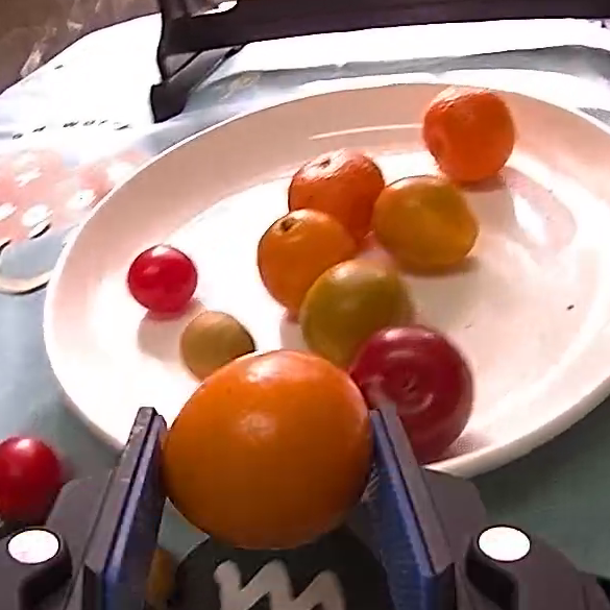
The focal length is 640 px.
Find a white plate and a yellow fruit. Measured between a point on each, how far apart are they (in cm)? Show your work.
White plate: pixel (560, 294), depth ~ 22.6 cm
Yellow fruit: pixel (421, 219), depth ~ 23.9 cm
Difference across the image ~ 6.0 cm
Depth difference = 23.9 - 22.6 = 1.3 cm
Distance = sqrt(difference across the image**2 + depth difference**2) = sqrt(6.0**2 + 1.3**2) = 6.1 cm
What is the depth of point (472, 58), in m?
0.415
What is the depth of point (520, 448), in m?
0.150
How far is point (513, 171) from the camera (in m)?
0.296
